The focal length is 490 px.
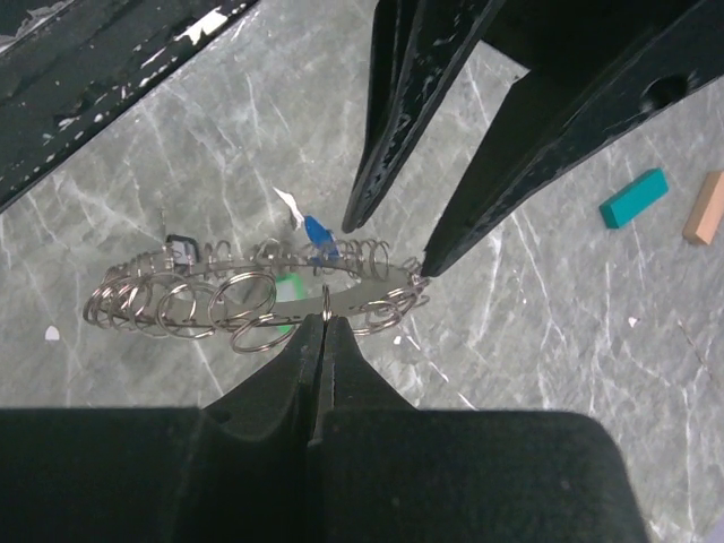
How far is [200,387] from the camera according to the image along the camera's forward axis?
1.115 ft

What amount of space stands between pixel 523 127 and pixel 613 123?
21 millimetres

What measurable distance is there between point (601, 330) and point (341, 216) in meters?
0.286

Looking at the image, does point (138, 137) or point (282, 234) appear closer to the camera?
point (138, 137)

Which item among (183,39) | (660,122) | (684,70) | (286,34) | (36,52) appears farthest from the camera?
(660,122)

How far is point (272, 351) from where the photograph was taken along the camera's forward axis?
356 mm

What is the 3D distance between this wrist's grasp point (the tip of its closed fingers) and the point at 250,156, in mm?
228

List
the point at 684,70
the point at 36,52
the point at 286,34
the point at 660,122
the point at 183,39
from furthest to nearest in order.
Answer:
the point at 660,122 > the point at 286,34 > the point at 183,39 > the point at 36,52 > the point at 684,70

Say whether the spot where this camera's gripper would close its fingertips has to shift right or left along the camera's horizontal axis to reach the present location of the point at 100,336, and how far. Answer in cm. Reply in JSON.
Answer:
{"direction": "left", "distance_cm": 16.0}

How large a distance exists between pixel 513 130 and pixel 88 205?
0.910 ft

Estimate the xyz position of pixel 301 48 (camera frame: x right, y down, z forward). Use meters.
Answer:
(-0.044, -0.162, 0.352)

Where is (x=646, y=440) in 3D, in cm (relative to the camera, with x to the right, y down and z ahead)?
(29.2, 17.4, 51.3)

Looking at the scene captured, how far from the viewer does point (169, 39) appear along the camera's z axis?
317 millimetres

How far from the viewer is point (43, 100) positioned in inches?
11.45

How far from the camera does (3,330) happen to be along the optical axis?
11.51 inches

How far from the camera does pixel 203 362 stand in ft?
1.114

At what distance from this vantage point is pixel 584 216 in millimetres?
463

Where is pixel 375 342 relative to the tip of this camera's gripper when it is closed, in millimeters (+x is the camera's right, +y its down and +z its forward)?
(21, 38, 239)

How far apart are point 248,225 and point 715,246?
0.496 metres

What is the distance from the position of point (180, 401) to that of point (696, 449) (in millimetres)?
542

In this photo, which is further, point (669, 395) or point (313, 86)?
point (669, 395)

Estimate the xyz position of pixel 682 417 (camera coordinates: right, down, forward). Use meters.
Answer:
(0.341, 0.156, 0.532)

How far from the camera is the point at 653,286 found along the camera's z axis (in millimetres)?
503

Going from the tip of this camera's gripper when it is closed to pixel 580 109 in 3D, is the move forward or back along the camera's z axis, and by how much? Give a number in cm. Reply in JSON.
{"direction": "back", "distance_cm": 3.3}

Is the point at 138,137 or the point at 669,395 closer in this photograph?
the point at 138,137

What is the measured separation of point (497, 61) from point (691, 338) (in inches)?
14.19

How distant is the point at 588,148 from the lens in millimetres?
125
